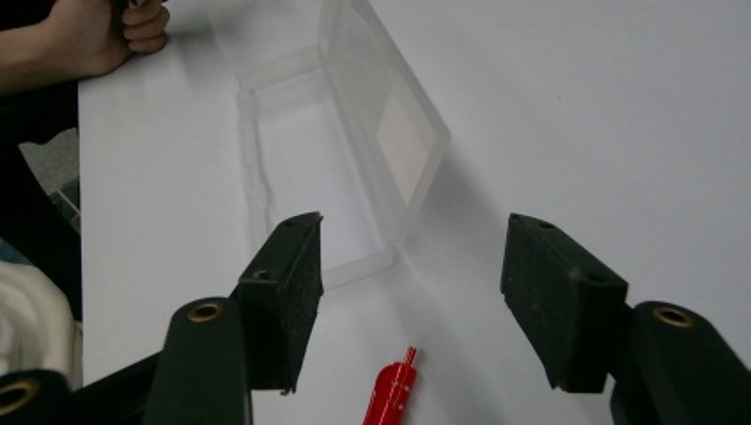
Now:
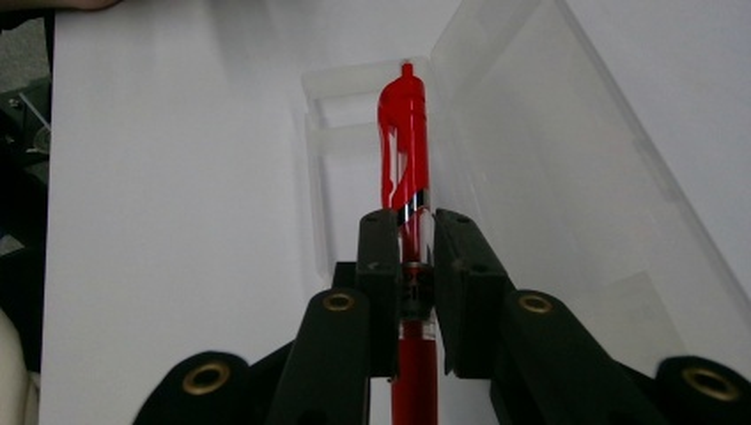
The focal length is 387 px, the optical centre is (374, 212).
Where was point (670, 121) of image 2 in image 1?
[488, 46]
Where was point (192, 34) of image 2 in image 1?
[168, 73]
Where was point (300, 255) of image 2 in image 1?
[243, 174]
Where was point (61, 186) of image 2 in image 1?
[89, 174]
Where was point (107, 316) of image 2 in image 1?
[123, 233]
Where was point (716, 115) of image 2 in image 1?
[519, 36]
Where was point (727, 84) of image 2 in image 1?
[527, 17]
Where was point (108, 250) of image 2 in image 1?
[122, 200]
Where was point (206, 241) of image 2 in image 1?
[183, 181]
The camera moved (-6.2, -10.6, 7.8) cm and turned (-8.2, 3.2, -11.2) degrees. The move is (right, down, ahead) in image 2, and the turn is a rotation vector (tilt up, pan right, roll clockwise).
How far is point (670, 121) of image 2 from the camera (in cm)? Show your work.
Same point in image 1: (488, 46)
Lens distortion: small
With the camera's turn undone = (488, 46) rotated by (8.2, -3.2, 11.2) degrees = (509, 5)
Parallax in x = 509 - 670 = -161 px
Pixels from centre = 509 - 374 = 135 px
Depth = (focal length * move right - pixels from centre * move ahead) / parallax = (387 * (-6.2) - 135 * 7.8) / (-161) = (-2399.4 - 1053) / (-161) = -3452.4 / (-161) = 21.4 cm
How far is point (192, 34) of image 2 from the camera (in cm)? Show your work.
Same point in image 1: (168, 73)
Lens distortion: small
With the camera's turn undone = (168, 73) rotated by (8.2, -3.2, 11.2) degrees = (163, -44)
Parallax in y = -44 - 34 = -78 px
Pixels from centre = -44 - 212 = -256 px
Depth = (focal length * move down - pixels from centre * move ahead) / parallax = (387 * (-10.6) - (-256) * 7.8) / (-78) = (-4102.2 - (-1996.8)) / (-78) = -2105.4 / (-78) = 27.0 cm
